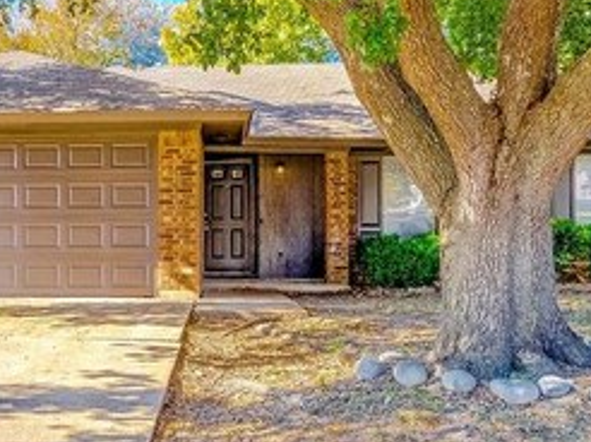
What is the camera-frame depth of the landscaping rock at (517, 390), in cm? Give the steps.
Opposite edges: (489, 391), (540, 391)
Actual size across the line of sight: about 32.2 cm
Size in pixels = 540 - 489 = 51 px
Focal length: about 1010 px
Depth = focal length * actual size / size in pixels = 1010 * 32.2 / 51 = 637.7 cm
